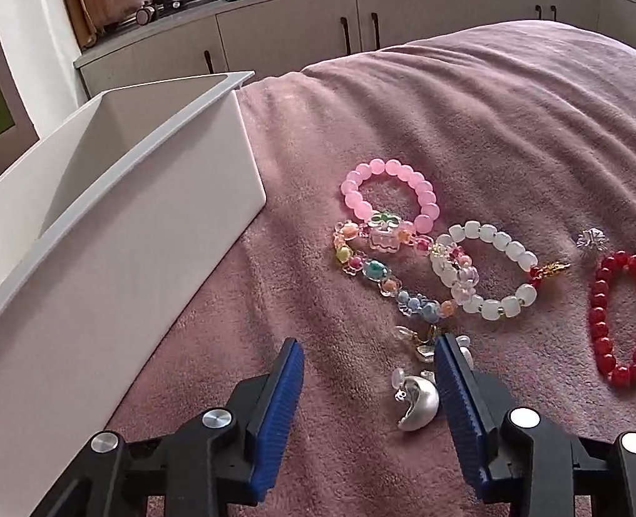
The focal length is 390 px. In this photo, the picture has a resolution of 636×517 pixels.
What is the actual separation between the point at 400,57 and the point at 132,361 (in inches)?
16.94

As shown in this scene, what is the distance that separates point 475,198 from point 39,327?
0.253 m

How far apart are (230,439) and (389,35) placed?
3.474 ft

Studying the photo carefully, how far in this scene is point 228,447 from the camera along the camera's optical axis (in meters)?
0.075

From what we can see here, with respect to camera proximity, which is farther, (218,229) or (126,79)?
(126,79)

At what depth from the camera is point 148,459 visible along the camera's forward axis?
7.2 centimetres

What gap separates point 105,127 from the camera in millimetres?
288

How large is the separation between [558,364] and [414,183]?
0.159 metres

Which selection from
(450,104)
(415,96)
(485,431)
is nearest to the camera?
(485,431)

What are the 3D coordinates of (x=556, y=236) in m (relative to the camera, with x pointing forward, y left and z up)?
(0.193, -0.138, 0.012)

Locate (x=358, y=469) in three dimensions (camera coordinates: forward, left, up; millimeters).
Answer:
(137, -14, -85)

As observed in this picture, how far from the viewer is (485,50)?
389mm

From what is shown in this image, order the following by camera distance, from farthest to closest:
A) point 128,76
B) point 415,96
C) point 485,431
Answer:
point 128,76 → point 415,96 → point 485,431

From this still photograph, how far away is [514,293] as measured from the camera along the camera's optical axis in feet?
0.586

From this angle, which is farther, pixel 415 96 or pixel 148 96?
pixel 415 96

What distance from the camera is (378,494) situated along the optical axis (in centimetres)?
12.8

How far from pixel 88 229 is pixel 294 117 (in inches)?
9.67

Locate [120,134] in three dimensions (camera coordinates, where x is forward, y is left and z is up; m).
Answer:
(0.300, 0.180, 0.108)

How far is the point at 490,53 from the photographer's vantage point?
37.7 cm

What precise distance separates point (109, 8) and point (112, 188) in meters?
1.016

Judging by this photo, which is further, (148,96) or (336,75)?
(336,75)

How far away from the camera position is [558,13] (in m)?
0.942

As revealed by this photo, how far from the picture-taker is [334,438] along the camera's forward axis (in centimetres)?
14.9
